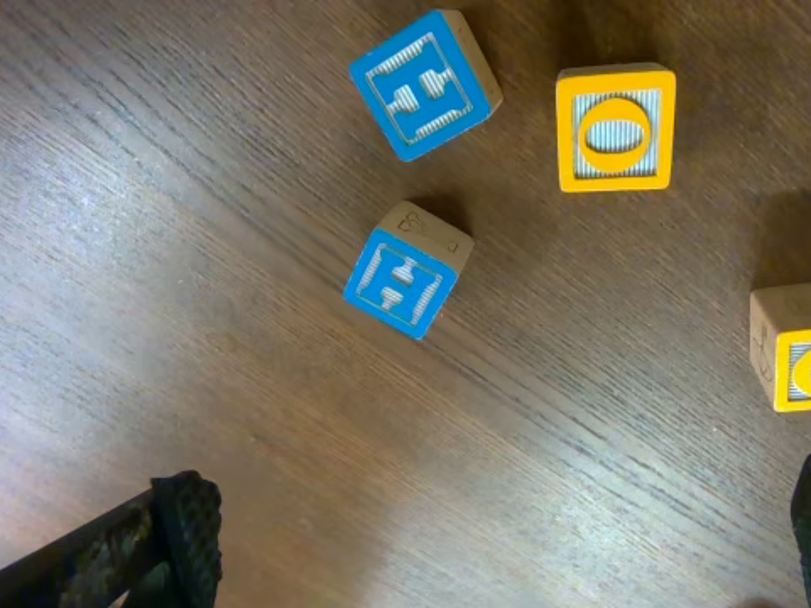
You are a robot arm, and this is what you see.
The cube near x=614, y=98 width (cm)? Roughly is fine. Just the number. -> 3
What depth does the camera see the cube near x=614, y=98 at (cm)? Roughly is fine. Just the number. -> 14
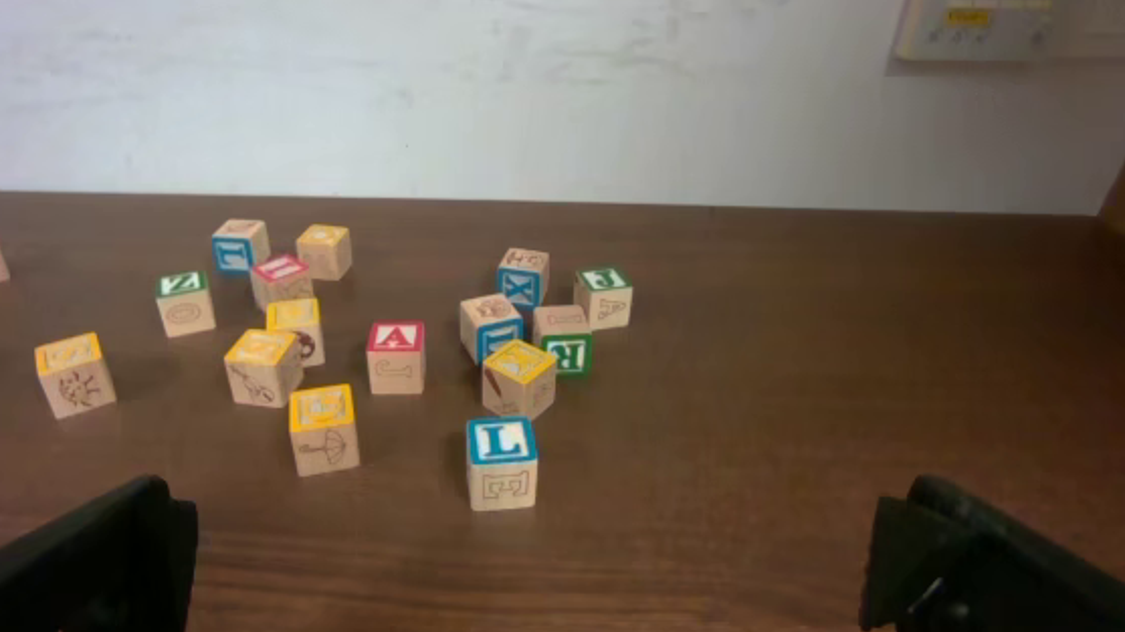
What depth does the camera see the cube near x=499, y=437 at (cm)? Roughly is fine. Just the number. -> 31
